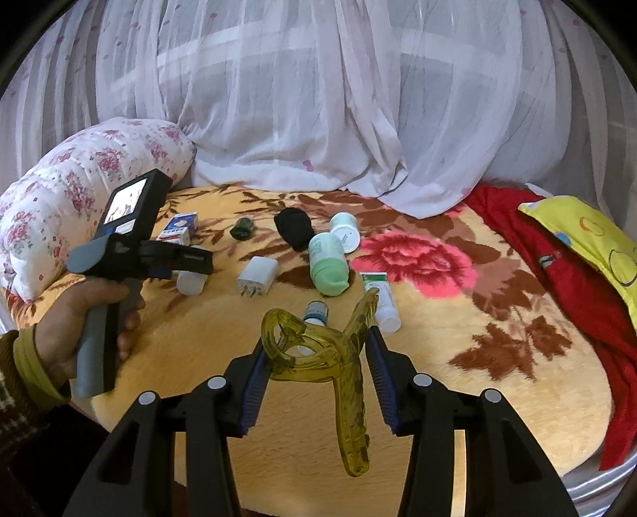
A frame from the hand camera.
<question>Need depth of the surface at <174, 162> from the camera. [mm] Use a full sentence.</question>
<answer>The scene depth at the surface at <174, 162> is 568 mm.</answer>
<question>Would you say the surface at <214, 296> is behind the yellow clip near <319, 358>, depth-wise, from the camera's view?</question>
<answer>yep</answer>
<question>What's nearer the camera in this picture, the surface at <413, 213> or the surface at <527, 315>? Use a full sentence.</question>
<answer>Looking at the surface at <413, 213> and the surface at <527, 315>, the camera sits closer to the surface at <527, 315>.</answer>
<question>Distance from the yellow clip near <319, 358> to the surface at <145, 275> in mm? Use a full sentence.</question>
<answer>As the crow flies, the surface at <145, 275> to the yellow clip near <319, 358> is 163 mm.</answer>
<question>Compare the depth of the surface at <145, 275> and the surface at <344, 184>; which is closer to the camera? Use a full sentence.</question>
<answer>Depth-wise, of the surface at <145, 275> and the surface at <344, 184>, the nearer is the surface at <145, 275>.</answer>
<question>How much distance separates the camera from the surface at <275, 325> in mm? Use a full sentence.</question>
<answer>The camera is separated from the surface at <275, 325> by 111 mm.</answer>
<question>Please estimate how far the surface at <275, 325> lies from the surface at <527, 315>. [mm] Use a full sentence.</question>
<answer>The real-world distance between the surface at <275, 325> and the surface at <527, 315> is approximately 334 mm.</answer>
